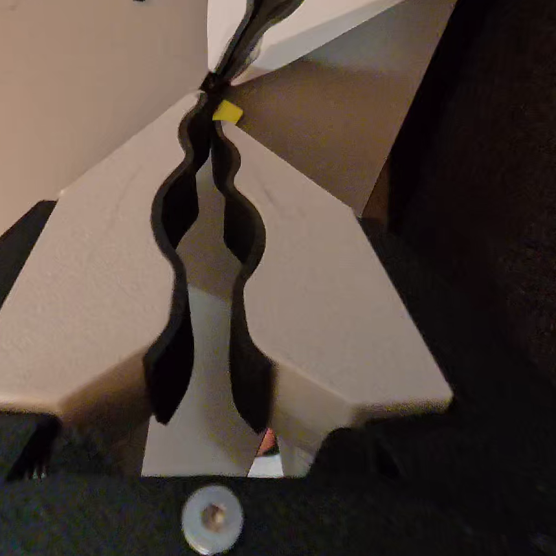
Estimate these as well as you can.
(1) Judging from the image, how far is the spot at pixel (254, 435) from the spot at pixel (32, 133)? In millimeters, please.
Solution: roughly 123 millimeters
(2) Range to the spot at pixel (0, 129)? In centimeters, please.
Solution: It's roughly 14.5 centimeters from the lens.
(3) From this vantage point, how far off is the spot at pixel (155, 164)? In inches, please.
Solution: 4.0 inches or so.
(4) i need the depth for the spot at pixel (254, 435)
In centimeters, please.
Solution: Approximately 19.1 centimeters.
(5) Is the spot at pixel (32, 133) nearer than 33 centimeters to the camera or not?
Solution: yes
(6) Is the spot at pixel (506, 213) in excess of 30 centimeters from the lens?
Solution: no
